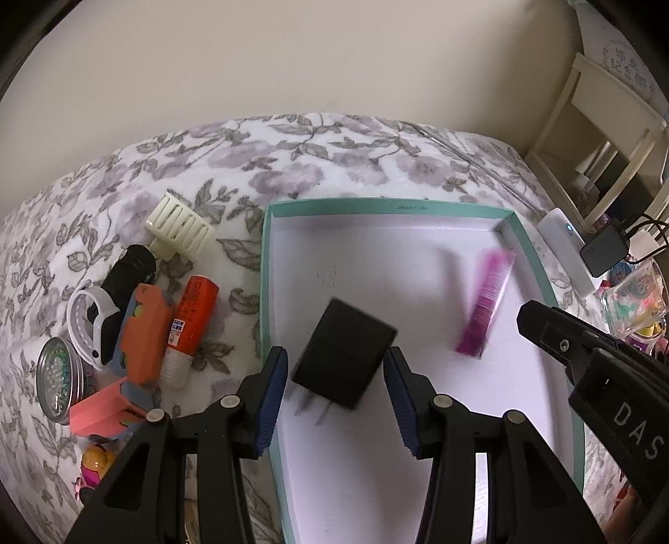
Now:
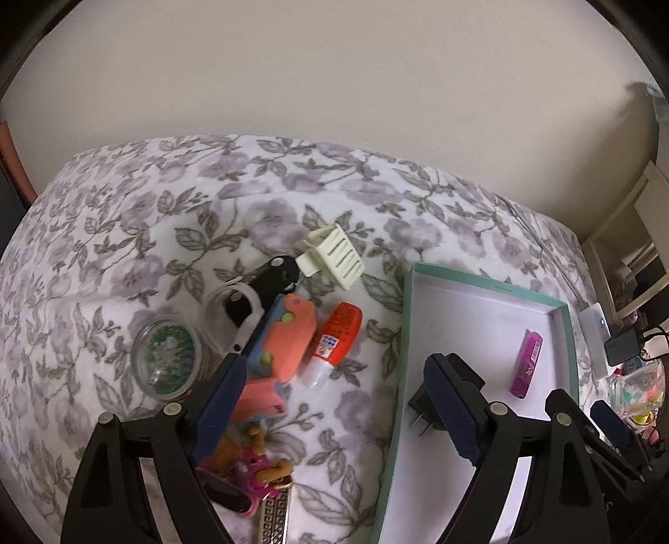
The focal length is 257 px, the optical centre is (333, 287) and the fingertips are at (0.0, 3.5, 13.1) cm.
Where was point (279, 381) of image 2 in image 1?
[130, 382]
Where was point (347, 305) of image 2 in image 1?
[194, 279]
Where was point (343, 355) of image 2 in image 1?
[198, 338]
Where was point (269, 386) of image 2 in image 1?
[114, 388]
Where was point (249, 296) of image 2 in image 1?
[94, 298]
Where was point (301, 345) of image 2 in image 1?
[152, 337]
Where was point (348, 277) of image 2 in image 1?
[192, 246]
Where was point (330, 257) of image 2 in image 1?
[162, 229]
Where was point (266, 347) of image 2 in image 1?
[122, 347]
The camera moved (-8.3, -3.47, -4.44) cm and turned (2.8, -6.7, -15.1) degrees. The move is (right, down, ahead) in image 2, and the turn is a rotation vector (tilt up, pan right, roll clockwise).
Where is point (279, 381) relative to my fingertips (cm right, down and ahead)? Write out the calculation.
Same point in image 1: (130, 382)
Lens distortion: too large to triangulate
Depth ≈ 16.8 cm
Right of the camera ≈ -3.8 cm
Down from the camera ≈ 6.5 cm
From the fingertips = (right, down, depth) − fingertips = (-3.8, 6.5, 16.8) − (0.0, 3.5, 13.1) = (-3.8, 3.0, 3.7) cm
Between the fingers? no
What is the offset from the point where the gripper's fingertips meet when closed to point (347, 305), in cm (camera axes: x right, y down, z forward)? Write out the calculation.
Same point in image 1: (194, 279)
Lens distortion: too large to triangulate
Depth ≈ 21.0 cm
Right of the camera = (x − centre x) × depth ÷ focal length = (347 − 333) × 21.0 ÷ 257 = 1.1 cm
Down from the camera = (y − centre y) × depth ÷ focal length = (305 − 287) × 21.0 ÷ 257 = 1.5 cm
From the fingertips = (right, down, depth) − fingertips = (1.1, 1.5, 21.0) − (0.0, 3.5, 13.1) = (1.1, -2.0, 7.9) cm
Between the fingers? no
